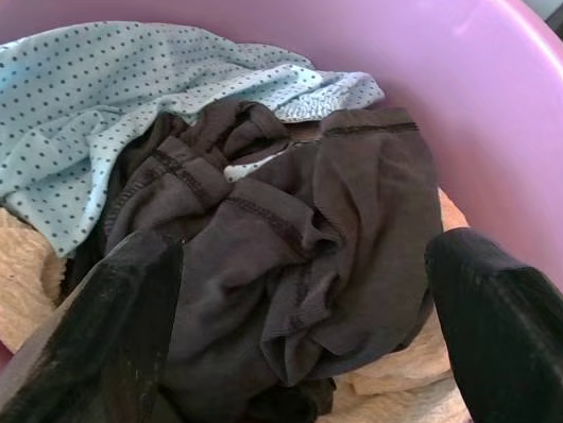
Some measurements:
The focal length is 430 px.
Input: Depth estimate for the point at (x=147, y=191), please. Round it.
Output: 19 cm.
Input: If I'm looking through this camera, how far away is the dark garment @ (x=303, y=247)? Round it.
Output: 18 cm.
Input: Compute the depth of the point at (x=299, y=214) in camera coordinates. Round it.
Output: 18 cm.
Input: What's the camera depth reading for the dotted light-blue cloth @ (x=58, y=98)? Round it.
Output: 20 cm.
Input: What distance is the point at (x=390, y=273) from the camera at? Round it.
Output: 18 cm.
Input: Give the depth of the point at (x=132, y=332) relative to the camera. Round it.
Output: 7 cm.
